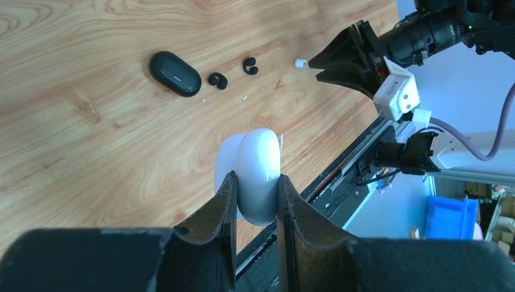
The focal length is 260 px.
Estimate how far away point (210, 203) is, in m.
0.102
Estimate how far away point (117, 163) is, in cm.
30.1
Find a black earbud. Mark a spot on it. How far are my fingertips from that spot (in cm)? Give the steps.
Where the fingertips would meet: pixel (259, 179), depth ≈ 14.9 cm
Black earbud: pixel (217, 79), depth ≈ 37.1 cm
Ahead = object depth − fingertip depth = 37.1 − 14.9 = 22.2 cm
Right of the fingertips ≈ -6.2 cm
Down from the fingertips ≈ -11.5 cm
Total distance = √(ahead² + right² + down²) = √(22.2² + (-6.2)² + (-11.5)²) = 25.8 cm
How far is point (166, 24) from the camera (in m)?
0.325
